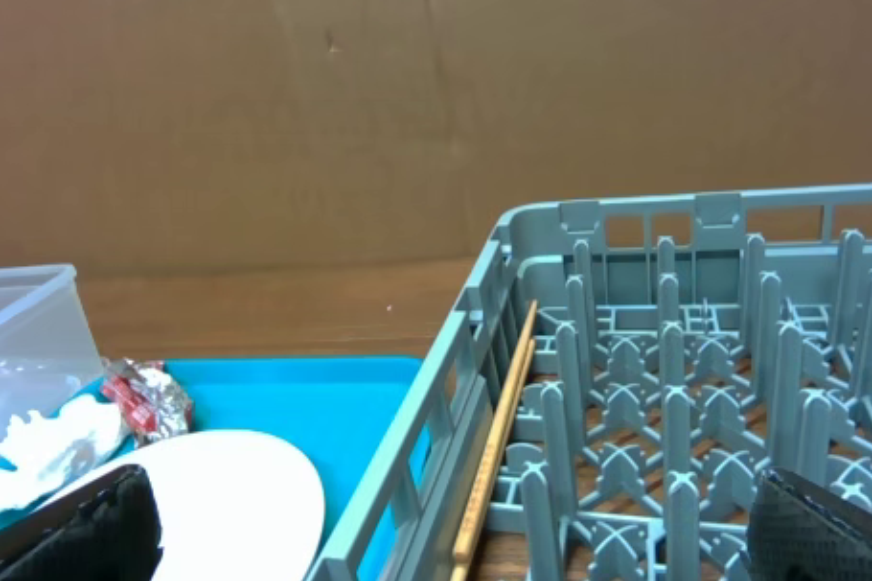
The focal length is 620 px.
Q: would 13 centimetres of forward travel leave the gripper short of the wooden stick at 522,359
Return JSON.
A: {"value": true}
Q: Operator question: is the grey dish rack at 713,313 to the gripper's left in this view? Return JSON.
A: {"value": false}
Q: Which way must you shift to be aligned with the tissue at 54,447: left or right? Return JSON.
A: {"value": "left"}
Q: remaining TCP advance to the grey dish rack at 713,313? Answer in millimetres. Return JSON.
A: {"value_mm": 316}
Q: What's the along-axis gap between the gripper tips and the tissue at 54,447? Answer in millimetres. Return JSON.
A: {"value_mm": 237}
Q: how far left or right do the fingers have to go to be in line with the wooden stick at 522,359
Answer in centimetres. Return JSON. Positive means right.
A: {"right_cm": 4.5}
